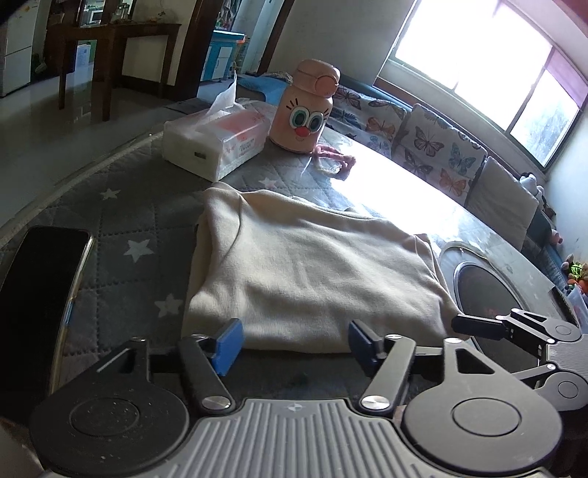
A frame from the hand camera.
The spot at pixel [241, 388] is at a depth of 6 inches.
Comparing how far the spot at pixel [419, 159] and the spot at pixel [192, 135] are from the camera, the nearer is the spot at pixel [192, 135].
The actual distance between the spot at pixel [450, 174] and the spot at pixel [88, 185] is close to 74 inches.
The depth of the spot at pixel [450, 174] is 61 inches.
